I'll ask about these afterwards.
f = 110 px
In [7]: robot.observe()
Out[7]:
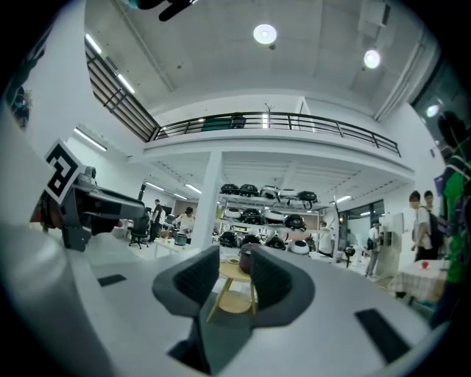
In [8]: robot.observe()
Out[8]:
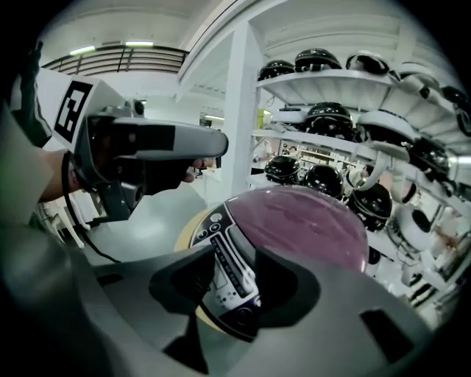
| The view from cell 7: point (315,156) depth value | 1.7 m |
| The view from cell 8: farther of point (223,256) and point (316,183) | point (316,183) |
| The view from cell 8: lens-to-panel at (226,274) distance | 0.1 m |
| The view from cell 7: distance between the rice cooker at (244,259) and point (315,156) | 1.9 m |
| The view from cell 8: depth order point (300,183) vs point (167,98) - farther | point (167,98) |
